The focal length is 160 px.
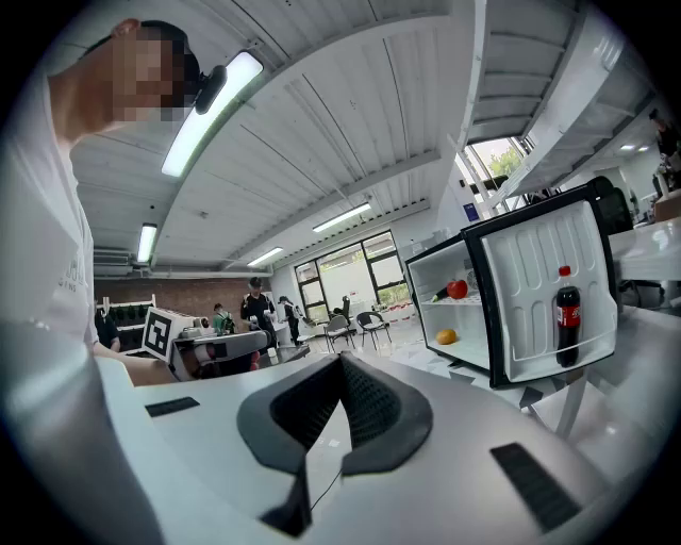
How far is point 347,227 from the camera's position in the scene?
4125 millimetres

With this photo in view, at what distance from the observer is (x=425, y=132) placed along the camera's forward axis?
162.4 cm

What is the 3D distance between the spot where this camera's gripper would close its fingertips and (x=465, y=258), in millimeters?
766

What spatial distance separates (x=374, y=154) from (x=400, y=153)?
443mm

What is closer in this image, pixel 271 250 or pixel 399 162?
pixel 399 162

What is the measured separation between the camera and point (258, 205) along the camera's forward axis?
2391 millimetres

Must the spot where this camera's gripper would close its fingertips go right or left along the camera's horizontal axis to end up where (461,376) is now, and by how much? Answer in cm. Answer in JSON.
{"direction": "right", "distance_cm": 43.3}

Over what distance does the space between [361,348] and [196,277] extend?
14.059ft

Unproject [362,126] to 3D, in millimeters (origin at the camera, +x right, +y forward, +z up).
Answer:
(239, 1464, 1673)

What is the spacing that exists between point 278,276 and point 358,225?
106.45 inches

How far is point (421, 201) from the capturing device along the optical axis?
3696mm

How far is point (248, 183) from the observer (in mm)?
1856

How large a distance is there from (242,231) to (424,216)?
13.860ft

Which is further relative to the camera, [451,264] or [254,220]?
[254,220]

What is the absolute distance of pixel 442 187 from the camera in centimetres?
276.3

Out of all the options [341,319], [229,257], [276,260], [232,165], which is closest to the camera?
[232,165]

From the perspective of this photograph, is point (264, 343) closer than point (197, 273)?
Yes

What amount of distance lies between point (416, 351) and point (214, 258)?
14.778 feet

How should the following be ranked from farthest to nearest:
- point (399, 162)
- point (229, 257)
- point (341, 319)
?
point (229, 257) → point (341, 319) → point (399, 162)

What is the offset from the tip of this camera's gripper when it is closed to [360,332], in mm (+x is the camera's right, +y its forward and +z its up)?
(460, 3633, -1412)

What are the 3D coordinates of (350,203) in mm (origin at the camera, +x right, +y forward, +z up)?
(174, 2906, 1292)

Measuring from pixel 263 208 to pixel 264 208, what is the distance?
18 mm

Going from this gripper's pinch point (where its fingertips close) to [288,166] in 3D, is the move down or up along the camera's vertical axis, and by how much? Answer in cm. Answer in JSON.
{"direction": "up", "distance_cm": 141.7}

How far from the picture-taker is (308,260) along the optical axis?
4.39 metres

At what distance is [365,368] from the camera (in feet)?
0.26

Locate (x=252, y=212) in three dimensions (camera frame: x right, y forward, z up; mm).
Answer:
(-1538, 2496, 1037)

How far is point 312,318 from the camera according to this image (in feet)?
13.98
